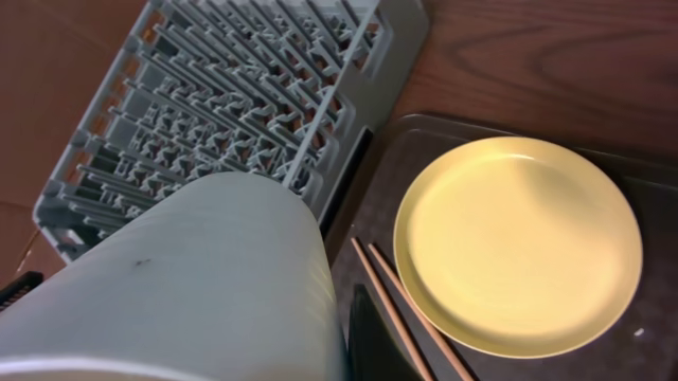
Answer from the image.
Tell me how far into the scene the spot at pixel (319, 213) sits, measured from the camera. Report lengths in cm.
36.2

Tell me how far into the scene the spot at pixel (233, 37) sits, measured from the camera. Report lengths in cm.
48.2

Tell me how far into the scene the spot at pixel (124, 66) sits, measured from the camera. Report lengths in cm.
59.9

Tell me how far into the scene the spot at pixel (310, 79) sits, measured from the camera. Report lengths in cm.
45.4

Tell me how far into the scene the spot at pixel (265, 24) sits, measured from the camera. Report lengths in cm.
48.9

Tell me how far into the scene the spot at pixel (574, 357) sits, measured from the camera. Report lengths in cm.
25.5

